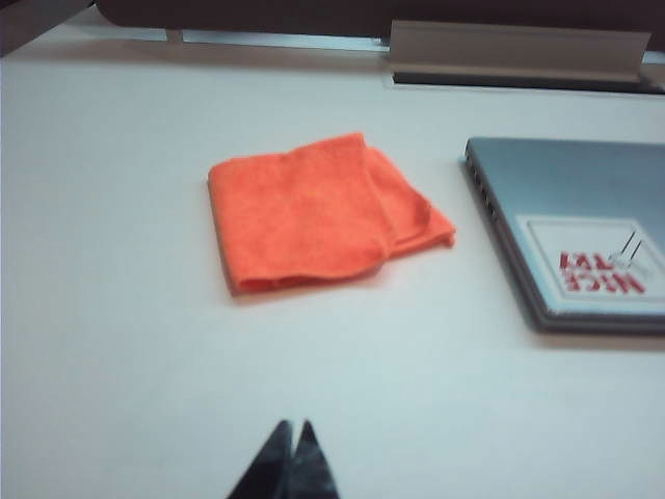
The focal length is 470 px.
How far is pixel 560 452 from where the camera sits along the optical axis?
228 millimetres

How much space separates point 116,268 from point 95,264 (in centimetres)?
1.6

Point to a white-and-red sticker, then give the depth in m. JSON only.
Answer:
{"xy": [592, 259], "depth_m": 0.313}

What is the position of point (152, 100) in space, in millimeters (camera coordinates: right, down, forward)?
(-215, -171, 538)

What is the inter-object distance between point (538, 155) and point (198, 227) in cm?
30.2

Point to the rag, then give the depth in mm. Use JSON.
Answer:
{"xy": [312, 210], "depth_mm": 358}

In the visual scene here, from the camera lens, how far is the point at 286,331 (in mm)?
279

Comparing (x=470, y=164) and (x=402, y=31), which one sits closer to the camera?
(x=470, y=164)

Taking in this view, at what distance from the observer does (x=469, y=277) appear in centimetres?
32.5

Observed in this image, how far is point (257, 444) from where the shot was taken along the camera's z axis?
224mm

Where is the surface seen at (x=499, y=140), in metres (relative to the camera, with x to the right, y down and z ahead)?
(0.149, -0.104, 0.446)

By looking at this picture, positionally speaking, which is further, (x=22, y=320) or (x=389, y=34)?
(x=389, y=34)

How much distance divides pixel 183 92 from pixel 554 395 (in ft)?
1.66

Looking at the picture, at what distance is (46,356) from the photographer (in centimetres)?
25.8

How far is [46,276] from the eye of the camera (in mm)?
307

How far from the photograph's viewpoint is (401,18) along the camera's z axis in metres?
0.69

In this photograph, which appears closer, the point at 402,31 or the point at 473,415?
the point at 473,415

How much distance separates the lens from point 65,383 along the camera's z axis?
245 millimetres

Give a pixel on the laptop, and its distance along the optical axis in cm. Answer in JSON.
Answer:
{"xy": [582, 188], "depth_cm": 38.4}

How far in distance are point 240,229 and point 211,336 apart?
8.9 centimetres
